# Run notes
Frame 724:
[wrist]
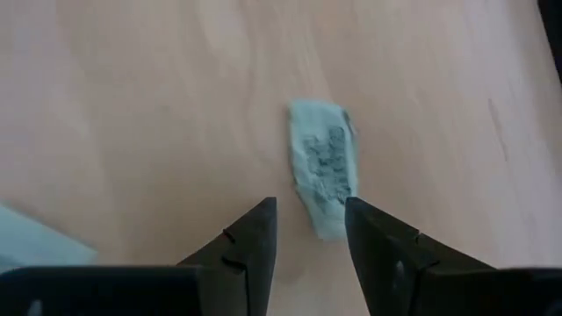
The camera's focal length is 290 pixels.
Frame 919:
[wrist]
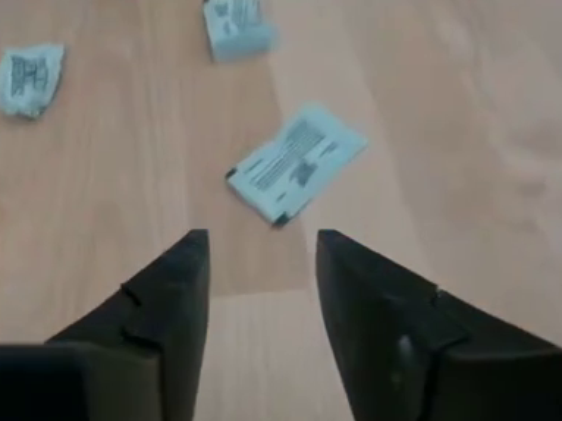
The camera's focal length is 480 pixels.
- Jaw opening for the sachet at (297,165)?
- 33 millimeters
